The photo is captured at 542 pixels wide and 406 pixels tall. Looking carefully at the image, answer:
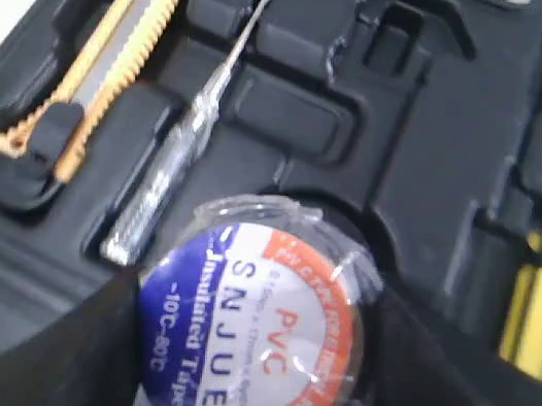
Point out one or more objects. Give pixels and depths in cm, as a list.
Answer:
- tape roll [263,324]: 10.1 cm
- thin screwdriver [185,128]: 18.6 cm
- orange knife [98,57]: 19.5 cm

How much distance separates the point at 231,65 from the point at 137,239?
0.078m

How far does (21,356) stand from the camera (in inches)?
3.03

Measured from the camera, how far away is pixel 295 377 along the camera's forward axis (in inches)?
2.87

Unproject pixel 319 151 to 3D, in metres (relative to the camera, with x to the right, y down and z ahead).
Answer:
(0.019, -0.020, 0.195)

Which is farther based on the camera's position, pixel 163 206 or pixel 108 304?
pixel 163 206

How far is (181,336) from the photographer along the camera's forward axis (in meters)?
0.103

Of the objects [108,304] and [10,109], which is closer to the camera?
[108,304]

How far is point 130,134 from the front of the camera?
0.596ft

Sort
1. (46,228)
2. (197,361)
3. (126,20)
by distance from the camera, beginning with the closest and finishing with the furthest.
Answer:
(197,361) < (46,228) < (126,20)

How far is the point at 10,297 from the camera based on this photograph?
159mm

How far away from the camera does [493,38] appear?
20.9 cm

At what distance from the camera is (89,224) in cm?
17.0

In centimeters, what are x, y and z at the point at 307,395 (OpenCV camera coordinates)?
(0.5, 2.5, 6.8)

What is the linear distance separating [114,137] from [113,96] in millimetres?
19

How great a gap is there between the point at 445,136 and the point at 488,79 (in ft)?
0.105

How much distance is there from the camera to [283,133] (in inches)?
7.70

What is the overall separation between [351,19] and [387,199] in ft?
0.252
